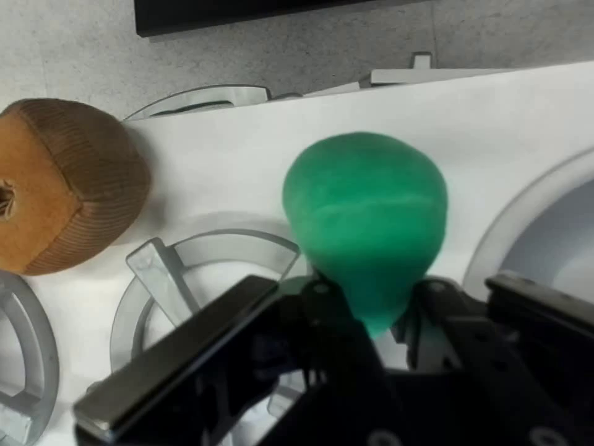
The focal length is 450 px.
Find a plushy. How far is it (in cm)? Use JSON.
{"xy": [367, 211], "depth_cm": 12.9}
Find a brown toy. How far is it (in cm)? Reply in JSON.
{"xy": [48, 179], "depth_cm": 18.4}
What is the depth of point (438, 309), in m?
0.11
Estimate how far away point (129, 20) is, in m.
0.71
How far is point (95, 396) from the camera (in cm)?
8.7
